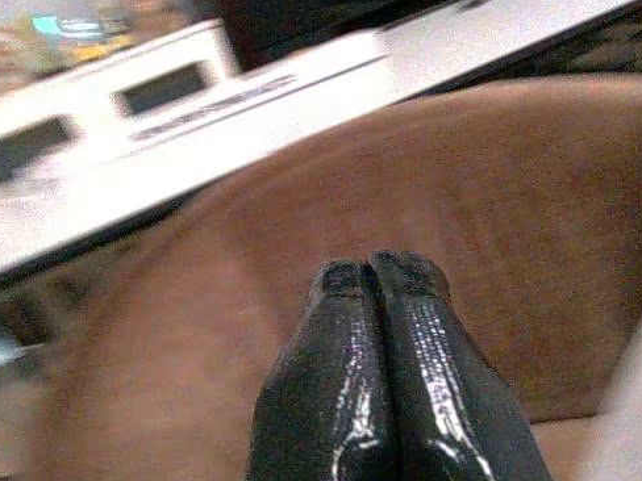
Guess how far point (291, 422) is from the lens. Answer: roughly 6 cm
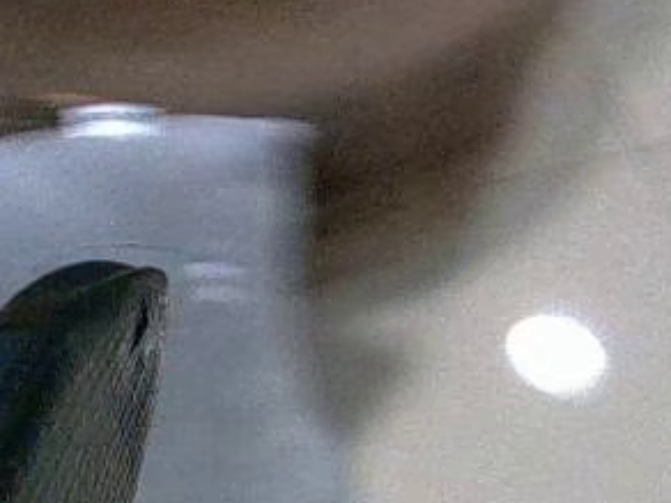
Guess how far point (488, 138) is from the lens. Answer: roughly 75 cm
